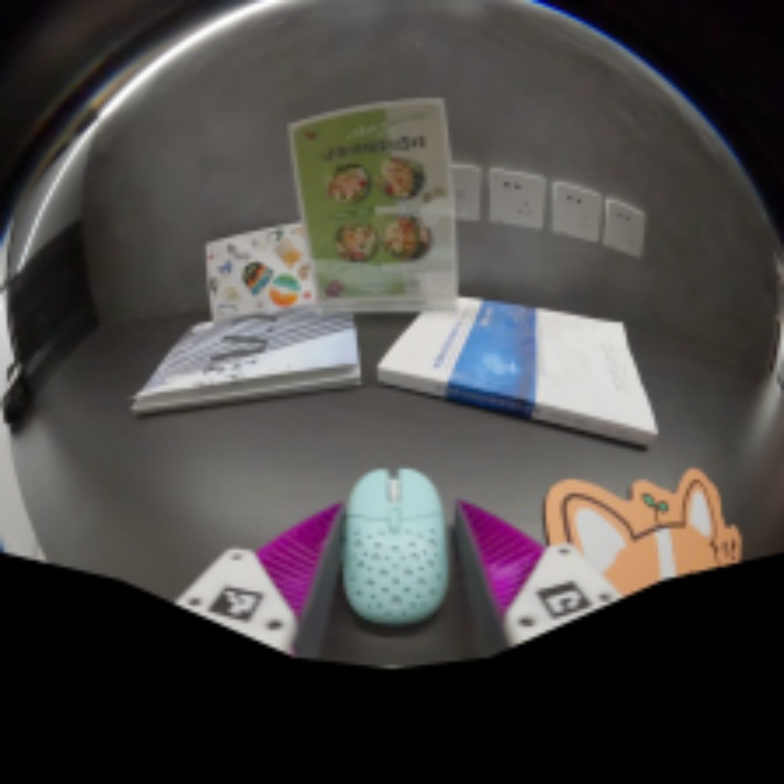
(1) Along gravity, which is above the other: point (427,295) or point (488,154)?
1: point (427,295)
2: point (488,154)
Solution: 2: point (488,154)
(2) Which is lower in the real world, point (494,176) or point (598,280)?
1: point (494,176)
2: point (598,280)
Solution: 2: point (598,280)
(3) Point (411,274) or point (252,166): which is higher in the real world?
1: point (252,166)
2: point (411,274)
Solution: 1: point (252,166)
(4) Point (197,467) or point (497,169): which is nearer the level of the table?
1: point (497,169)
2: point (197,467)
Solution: 2: point (197,467)
